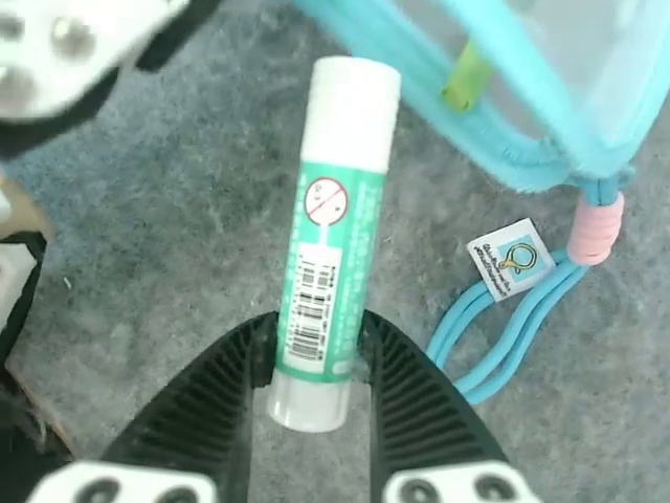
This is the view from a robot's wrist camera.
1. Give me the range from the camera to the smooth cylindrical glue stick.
0.11 metres.
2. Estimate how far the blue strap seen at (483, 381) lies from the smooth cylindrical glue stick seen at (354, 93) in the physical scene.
0.16 metres.
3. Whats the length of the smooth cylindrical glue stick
0.09 metres.
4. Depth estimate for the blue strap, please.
0.22 metres.
